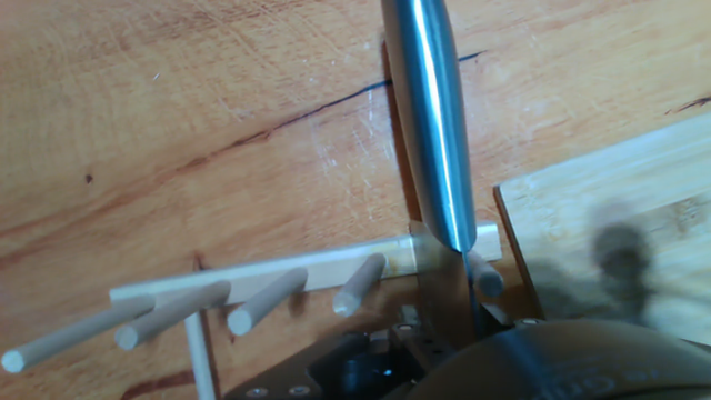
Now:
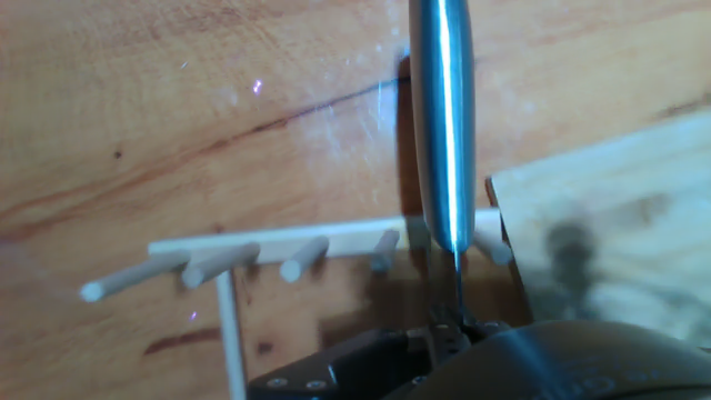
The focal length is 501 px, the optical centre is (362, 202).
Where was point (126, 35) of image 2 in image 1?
[93, 48]
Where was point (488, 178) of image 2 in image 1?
[496, 187]
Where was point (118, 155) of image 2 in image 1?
[89, 178]
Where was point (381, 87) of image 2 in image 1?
[371, 89]
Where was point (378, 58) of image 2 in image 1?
[366, 57]
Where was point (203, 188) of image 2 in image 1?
[181, 210]
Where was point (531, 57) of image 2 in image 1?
[539, 47]
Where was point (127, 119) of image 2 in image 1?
[96, 139]
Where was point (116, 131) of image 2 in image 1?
[85, 153]
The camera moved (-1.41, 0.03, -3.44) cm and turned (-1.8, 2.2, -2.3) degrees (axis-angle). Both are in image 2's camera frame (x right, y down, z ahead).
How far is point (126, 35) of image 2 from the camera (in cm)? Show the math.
Match in image 1: (93, 48)
Lens distortion: small
Without the rotation = (93, 48) rotated by (1.8, -2.2, 2.3) degrees = (72, 16)
Disparity in x = 72 - 126 = -54 px
Pixels from centre = 72 - 362 = -290 px
Depth = (focal length * move right - pixels from centre * move ahead) / disparity = (501 * (-1.41) - (-290) * (-3.44)) / (-54) = (-706.41 - 997.6) / (-54) = -1704.01 / (-54) = 31.6 cm
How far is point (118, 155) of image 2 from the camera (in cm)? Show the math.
Match in image 1: (89, 178)
Lens distortion: small
Without the rotation = (89, 178) rotated by (1.8, -2.2, 2.3) degrees = (64, 150)
Disparity in x = 64 - 118 = -54 px
Pixels from centre = 64 - 362 = -298 px
Depth = (focal length * move right - pixels from centre * move ahead) / disparity = (501 * (-1.41) - (-298) * (-3.44)) / (-54) = (-706.41 - 1025.12) / (-54) = -1731.53 / (-54) = 32.1 cm
